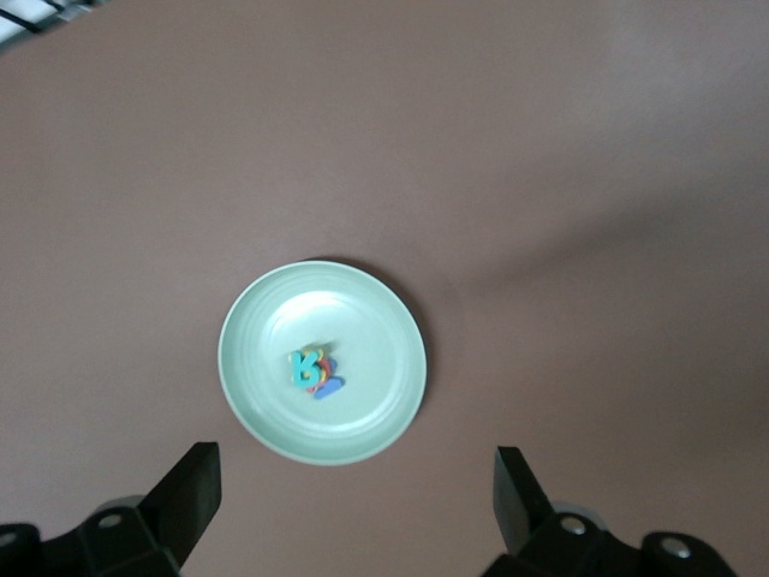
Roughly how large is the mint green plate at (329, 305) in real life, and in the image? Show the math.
Physical span ≈ 19.9 cm
Edge pixels: (219, 363), (425, 363)
Span in pixels = 425 - 219 = 206 px
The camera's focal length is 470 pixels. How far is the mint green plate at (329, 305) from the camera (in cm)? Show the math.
Depth = focal length · physical span / span in pixels = 470 · 19.9 / 206 = 45.4 cm
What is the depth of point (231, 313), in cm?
43.4
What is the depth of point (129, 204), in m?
0.46
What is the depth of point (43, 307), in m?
0.49
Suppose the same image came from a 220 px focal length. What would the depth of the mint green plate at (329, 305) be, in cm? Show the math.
Depth = focal length · physical span / span in pixels = 220 · 19.9 / 206 = 21.3 cm
